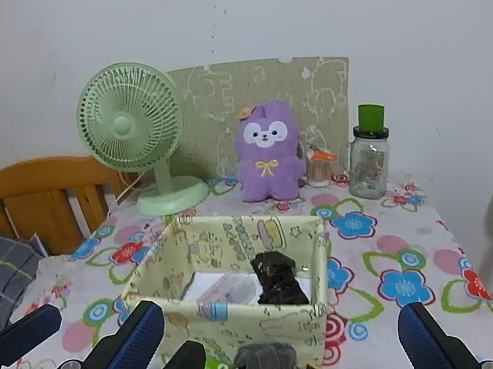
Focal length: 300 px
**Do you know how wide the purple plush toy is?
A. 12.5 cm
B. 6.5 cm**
A

